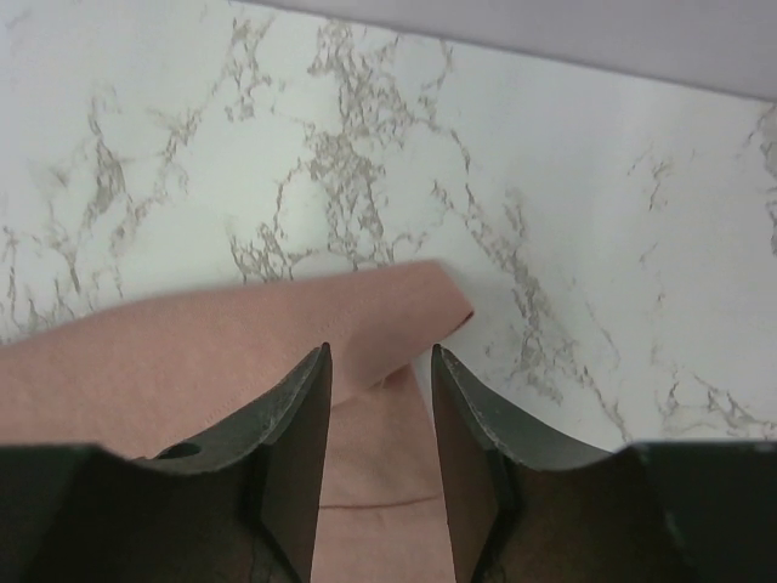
Please report the left/right offset of the cloth at <134, 377> from the gripper. Round it. Answer in a sentence.
Measured left/right from the fingertips, the cloth at <134, 377> sits 10 cm to the left.
Estimate the distance from the camera to the cloth at <134, 377>. Round it. Tell me briefly.
The scene depth at the cloth at <134, 377> is 18 cm.
